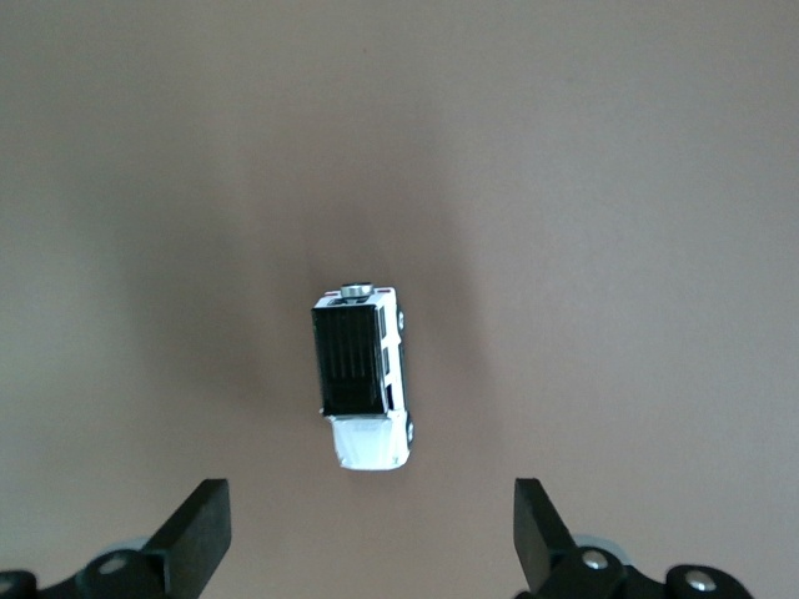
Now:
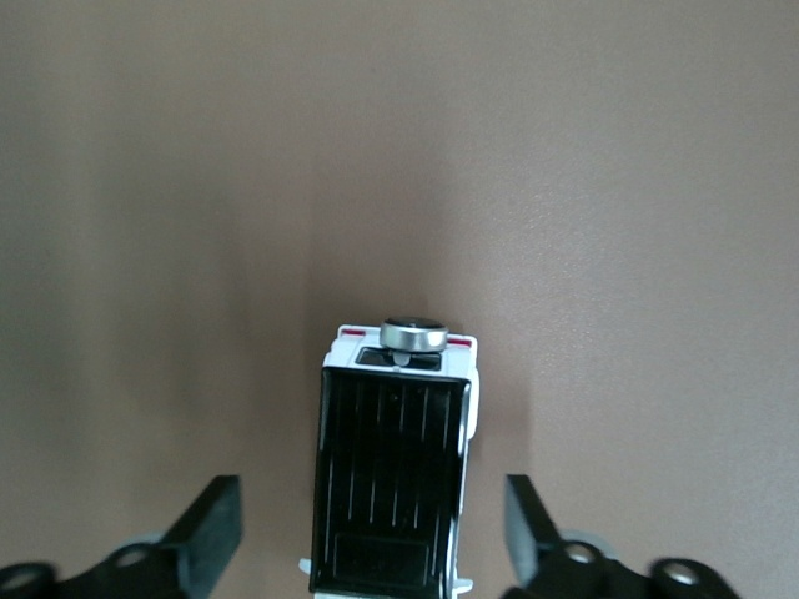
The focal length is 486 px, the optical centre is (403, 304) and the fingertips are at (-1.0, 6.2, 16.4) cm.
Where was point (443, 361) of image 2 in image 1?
[369, 298]
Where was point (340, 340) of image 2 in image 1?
[324, 297]
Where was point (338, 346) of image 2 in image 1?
[323, 300]
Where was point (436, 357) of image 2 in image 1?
[367, 298]
